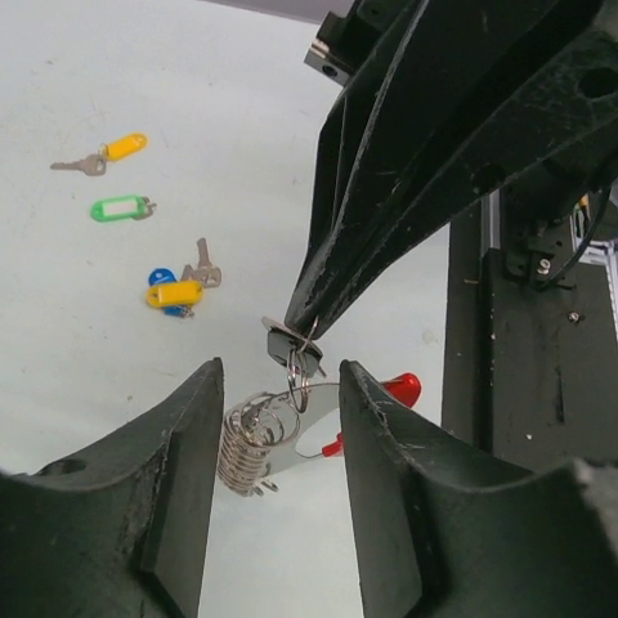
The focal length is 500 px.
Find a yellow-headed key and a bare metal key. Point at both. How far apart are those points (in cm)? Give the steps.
Yellow-headed key: at (182, 292), depth ~ 43.1 cm
Bare metal key: at (207, 273), depth ~ 45.1 cm
Offset across the image ~ 2.6 cm
Depth offset = 45.1 - 43.1 = 2.0 cm
Distance = sqrt(offset across the image**2 + depth offset**2) = sqrt(2.6**2 + 2.0**2) = 3.3 cm
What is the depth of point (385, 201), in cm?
14.3
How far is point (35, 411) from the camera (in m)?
0.382
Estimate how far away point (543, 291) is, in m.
0.475
